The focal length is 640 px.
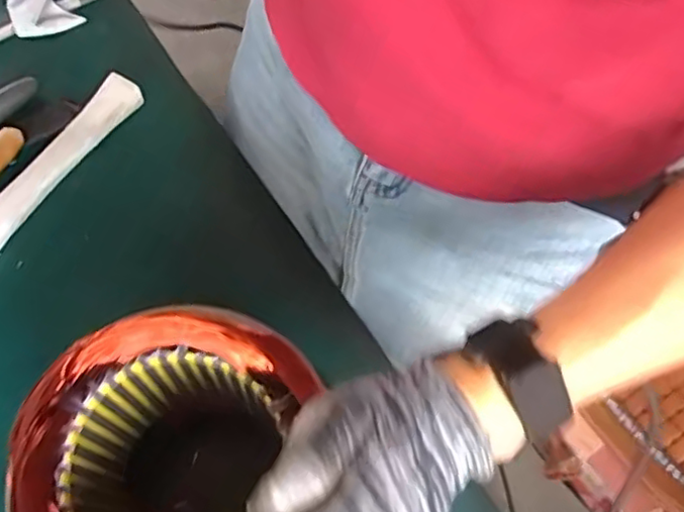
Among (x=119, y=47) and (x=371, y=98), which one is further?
(x=119, y=47)

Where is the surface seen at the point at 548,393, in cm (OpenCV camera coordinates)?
(8.4, 5.7, 27.8)

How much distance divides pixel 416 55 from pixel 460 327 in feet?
0.798

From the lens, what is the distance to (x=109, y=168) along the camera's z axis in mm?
514

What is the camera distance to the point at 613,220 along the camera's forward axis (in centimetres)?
39.3

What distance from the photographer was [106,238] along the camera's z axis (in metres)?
0.489

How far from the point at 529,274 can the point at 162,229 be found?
26.9cm

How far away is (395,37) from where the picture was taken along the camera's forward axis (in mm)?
317

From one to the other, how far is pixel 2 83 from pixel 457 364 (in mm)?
465

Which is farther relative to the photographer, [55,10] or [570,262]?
[55,10]

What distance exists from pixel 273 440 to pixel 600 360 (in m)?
0.238

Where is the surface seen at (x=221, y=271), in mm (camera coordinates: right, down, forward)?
(-89, 11, 464)

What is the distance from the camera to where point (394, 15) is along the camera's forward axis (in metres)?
0.307

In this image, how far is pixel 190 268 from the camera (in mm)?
462

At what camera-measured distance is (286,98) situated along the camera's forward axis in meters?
0.457

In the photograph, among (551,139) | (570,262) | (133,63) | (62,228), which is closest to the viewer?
(551,139)

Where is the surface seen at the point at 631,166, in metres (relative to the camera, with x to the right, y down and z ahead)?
(0.147, -0.046, 0.352)

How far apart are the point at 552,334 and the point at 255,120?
0.320 metres

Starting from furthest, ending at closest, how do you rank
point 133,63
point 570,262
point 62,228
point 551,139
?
point 133,63, point 62,228, point 570,262, point 551,139

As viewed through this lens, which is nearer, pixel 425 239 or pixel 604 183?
pixel 604 183

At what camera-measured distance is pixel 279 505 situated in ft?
0.763

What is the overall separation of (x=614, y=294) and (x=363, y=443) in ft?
0.409

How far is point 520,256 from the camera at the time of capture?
434 mm
